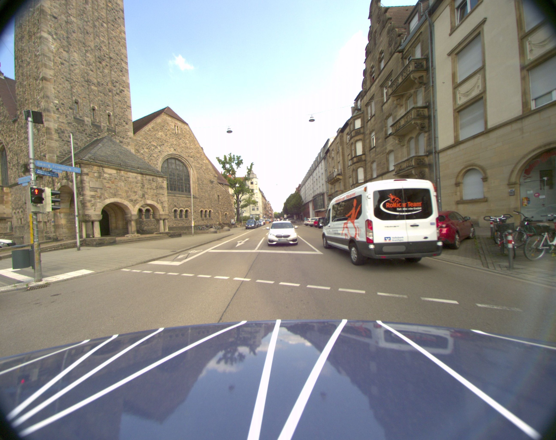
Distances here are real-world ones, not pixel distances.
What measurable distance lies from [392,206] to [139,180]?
2190 centimetres

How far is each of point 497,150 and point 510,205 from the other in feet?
9.74

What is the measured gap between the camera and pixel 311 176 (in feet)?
215

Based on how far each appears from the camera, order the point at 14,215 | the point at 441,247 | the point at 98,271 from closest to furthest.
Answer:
the point at 441,247
the point at 98,271
the point at 14,215

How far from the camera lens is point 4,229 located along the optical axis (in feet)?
69.8

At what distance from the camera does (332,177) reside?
38.0 meters

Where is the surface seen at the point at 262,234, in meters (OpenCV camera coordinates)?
(-1.86, 1.39, 22.45)

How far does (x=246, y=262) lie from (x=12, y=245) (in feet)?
86.7

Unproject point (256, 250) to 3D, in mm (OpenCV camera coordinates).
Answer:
(-1267, 1592, 10857)

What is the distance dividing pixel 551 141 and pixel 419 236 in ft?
32.5

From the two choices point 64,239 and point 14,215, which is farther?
point 14,215

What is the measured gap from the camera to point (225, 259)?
9.11 meters

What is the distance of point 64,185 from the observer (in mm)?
16316

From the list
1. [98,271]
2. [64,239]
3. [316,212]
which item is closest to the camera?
[98,271]

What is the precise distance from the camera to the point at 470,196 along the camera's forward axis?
39.4ft

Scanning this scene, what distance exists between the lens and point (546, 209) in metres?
9.71

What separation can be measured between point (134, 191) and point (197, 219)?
15.8 metres

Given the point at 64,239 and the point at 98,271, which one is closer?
the point at 98,271

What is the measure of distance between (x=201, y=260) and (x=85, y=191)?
13.5 meters

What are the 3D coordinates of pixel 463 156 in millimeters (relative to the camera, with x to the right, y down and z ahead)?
(11449, -4083, 12144)

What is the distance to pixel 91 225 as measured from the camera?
15.6 metres

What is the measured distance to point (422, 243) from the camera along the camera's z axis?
169 inches

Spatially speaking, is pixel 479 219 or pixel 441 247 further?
pixel 479 219
